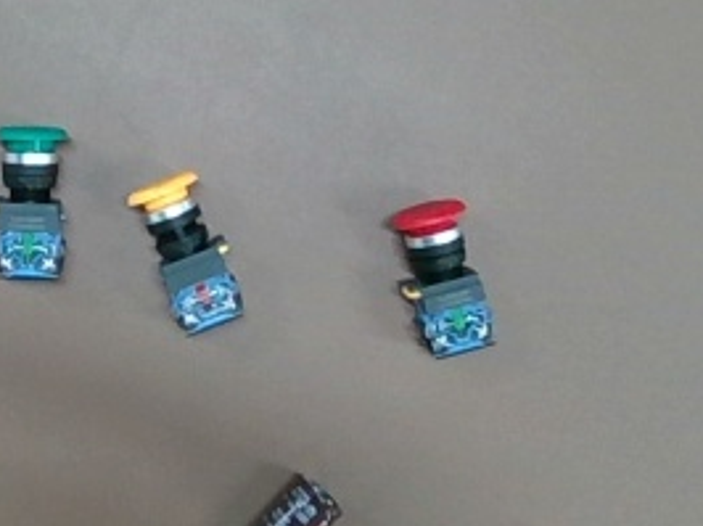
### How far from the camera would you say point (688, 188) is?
About 0.591 metres.

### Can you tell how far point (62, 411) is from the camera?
It's roughly 0.543 metres from the lens.

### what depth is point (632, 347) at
0.595 metres or so.

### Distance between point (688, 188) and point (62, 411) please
I get 0.360 metres.

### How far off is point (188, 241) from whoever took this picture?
Its depth is about 0.520 metres.

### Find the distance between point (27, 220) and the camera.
Roughly 0.503 metres from the viewpoint.

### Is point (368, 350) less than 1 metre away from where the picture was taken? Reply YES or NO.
YES

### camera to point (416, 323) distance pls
Around 0.572 metres.

